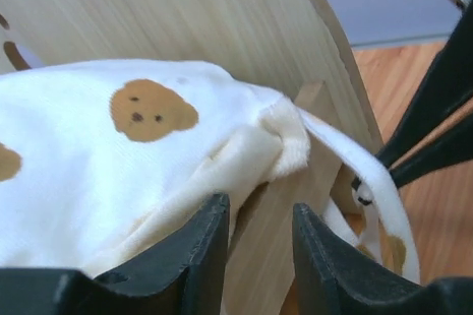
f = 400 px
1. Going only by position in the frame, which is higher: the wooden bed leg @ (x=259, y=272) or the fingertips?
the fingertips
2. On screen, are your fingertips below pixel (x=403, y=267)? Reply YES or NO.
NO
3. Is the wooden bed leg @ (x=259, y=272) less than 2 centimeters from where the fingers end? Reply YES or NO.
NO
